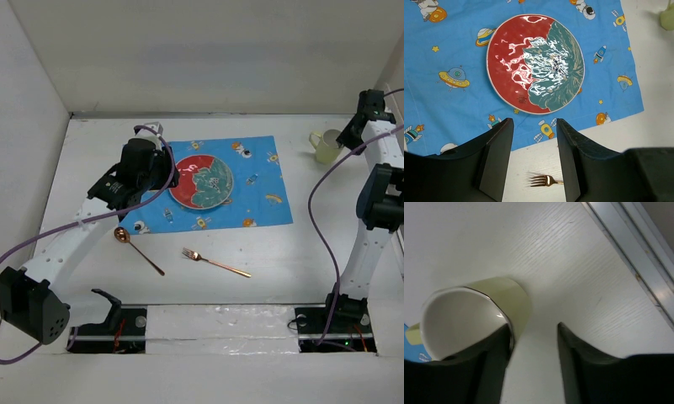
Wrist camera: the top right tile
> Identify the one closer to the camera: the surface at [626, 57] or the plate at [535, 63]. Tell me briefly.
The plate at [535, 63].
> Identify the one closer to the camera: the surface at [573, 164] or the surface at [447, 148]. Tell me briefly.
The surface at [573, 164].
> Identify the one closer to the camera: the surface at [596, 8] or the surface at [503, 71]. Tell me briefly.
The surface at [503, 71].
